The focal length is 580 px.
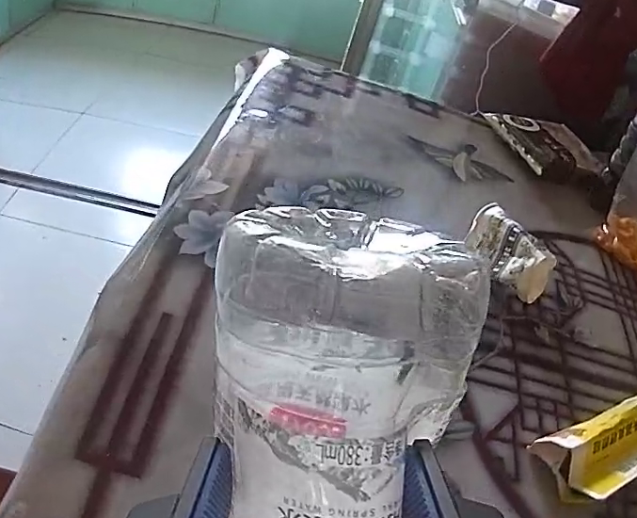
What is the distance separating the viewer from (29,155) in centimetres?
166.2

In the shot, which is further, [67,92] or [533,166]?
[67,92]

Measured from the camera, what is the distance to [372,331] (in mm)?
110

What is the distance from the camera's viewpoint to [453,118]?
74.8 cm

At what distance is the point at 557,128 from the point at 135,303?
2.057 feet

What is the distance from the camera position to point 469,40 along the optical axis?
119.3cm

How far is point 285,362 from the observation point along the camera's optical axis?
112 millimetres

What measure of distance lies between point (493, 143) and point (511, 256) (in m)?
0.285

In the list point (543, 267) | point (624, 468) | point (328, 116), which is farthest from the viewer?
point (328, 116)

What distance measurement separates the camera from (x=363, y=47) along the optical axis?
48.32 inches

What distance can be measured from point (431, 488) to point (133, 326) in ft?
1.022

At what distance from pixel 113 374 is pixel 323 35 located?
2.546 metres

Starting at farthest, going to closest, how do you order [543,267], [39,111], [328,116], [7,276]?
1. [39,111]
2. [7,276]
3. [328,116]
4. [543,267]

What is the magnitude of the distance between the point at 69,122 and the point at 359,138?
5.061 ft

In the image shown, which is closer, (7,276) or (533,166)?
(533,166)

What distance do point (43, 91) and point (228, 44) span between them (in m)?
0.937

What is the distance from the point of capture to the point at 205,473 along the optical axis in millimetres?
105

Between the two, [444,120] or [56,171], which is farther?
[56,171]

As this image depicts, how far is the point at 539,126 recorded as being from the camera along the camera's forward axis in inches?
29.23

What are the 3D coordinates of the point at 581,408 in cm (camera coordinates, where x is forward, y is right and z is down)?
(42.2, 21.3, 11.7)

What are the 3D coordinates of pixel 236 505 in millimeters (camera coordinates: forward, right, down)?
(117, -18, 53)

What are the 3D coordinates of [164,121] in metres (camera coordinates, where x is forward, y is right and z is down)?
(1.950, -0.539, -0.488)

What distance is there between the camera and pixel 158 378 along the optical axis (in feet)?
1.146
